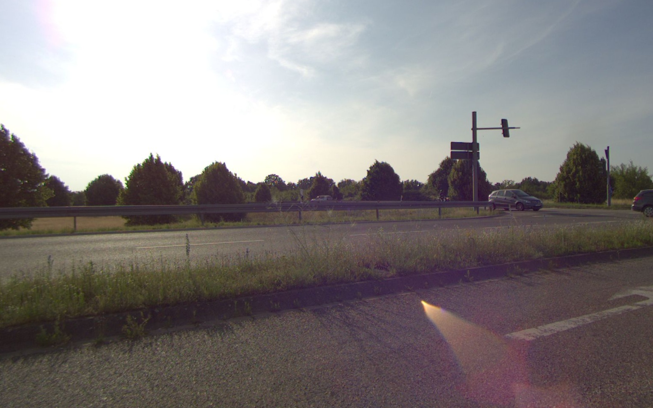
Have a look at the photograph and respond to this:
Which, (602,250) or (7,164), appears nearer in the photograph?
(602,250)

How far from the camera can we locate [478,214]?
66.7 feet

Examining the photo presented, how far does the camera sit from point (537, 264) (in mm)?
7791

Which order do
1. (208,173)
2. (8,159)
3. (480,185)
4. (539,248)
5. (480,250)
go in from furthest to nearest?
(480,185)
(208,173)
(8,159)
(539,248)
(480,250)

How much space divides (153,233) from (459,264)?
8.31 m

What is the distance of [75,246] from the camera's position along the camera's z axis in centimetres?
948

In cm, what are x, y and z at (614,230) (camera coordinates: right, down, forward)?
(746, 65, 1081)

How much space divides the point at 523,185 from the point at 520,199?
50.1 m

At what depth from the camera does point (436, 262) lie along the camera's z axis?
7.11 metres

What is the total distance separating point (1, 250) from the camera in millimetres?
8663

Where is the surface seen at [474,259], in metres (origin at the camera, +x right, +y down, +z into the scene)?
(2.65, 0.94, 7.51)

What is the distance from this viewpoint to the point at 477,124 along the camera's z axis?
32.1 metres

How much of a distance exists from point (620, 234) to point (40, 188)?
82.6ft

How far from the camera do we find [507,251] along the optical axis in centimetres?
812

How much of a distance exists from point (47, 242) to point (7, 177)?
499 inches

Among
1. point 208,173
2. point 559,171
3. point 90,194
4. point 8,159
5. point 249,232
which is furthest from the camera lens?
point 90,194

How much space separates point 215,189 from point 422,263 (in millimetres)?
39325

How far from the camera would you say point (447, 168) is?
74.9 meters

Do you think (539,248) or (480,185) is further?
(480,185)

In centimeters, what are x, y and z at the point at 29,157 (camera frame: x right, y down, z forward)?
(-1461, -222, 2077)

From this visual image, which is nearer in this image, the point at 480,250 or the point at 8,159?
the point at 480,250

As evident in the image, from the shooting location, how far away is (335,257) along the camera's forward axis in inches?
265

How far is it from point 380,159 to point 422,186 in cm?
843
